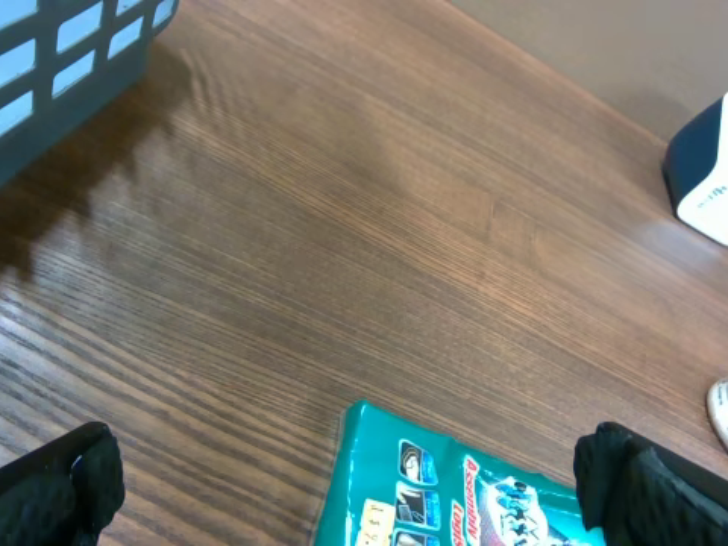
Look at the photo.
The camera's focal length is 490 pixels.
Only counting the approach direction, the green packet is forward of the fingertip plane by 7 cm.
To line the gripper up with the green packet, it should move 3 cm right and 9 cm down.
